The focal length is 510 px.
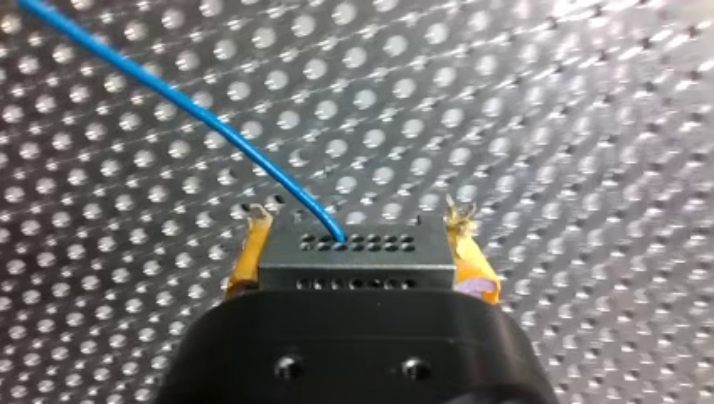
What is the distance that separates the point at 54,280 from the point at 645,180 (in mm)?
336

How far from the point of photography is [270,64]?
0.831 ft

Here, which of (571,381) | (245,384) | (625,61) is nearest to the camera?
(245,384)

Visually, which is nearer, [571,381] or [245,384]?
[245,384]

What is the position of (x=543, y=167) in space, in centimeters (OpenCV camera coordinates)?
(9.7, -2.6, 26.7)

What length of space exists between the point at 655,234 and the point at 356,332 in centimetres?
26.3

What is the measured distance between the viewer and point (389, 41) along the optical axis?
250 mm

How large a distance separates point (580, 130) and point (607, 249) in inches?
2.90

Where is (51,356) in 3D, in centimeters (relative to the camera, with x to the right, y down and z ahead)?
(-19.0, 8.7, 31.5)

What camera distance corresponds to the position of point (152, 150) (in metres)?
0.269

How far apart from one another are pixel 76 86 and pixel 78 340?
0.153 m

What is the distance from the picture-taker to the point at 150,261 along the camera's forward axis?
29.0 cm

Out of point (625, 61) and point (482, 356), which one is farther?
point (625, 61)

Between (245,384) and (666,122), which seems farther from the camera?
(666,122)

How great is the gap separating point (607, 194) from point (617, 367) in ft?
0.388

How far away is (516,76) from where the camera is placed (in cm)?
25.2

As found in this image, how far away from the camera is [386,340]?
79 millimetres

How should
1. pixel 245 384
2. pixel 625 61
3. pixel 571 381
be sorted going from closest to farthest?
pixel 245 384 < pixel 625 61 < pixel 571 381

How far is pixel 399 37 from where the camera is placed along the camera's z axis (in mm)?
249

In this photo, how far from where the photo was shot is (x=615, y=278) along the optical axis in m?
0.295

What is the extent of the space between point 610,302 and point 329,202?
0.578 feet

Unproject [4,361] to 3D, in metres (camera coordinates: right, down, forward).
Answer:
(-0.223, 0.091, 0.318)

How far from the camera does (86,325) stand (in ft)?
1.006
